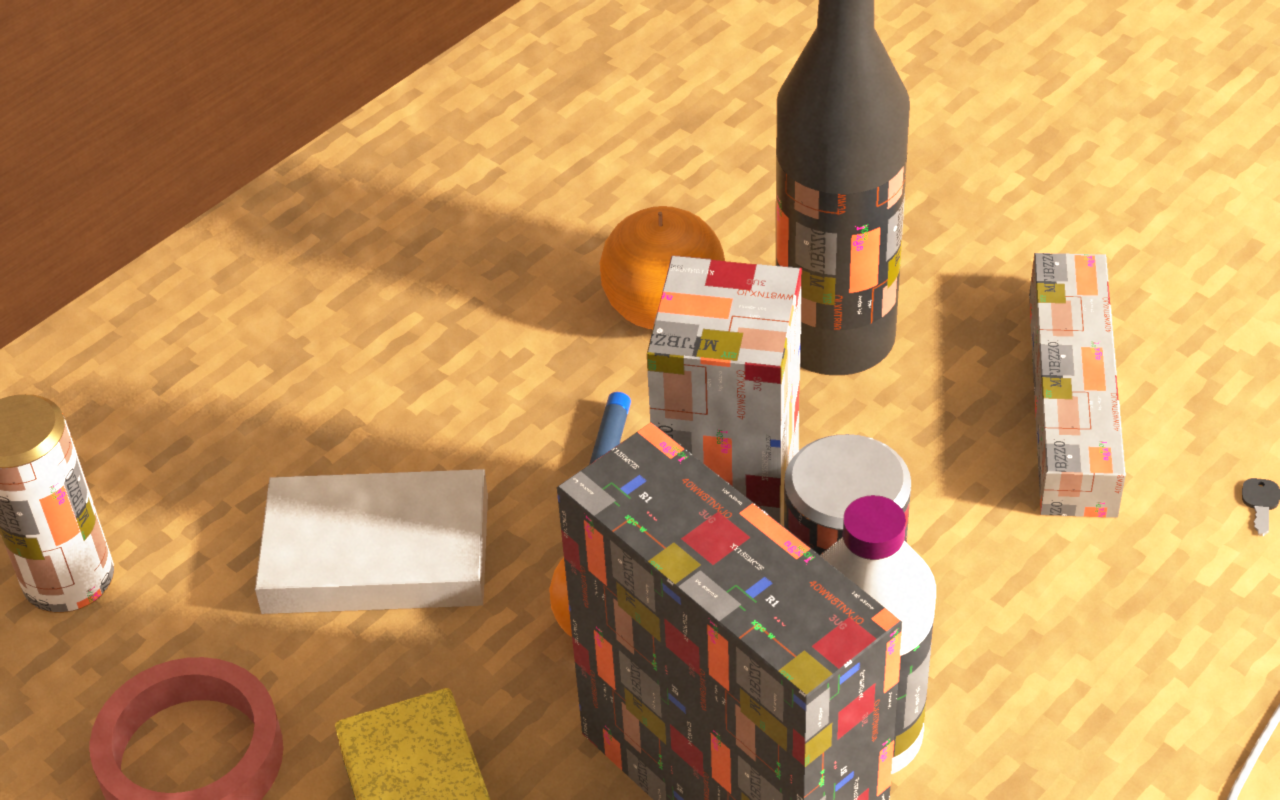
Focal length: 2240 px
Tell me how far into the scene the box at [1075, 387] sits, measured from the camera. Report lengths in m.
1.32 m or so.

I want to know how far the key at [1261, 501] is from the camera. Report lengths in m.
It's 1.30 m away.

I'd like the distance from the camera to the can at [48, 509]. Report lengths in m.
Approximately 1.21 m.

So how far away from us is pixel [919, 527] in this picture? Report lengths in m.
1.30 m.

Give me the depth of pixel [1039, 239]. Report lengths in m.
Estimated at 1.46 m.

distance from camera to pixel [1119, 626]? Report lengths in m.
Close to 1.24 m.

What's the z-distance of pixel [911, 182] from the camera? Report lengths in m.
Close to 1.50 m.

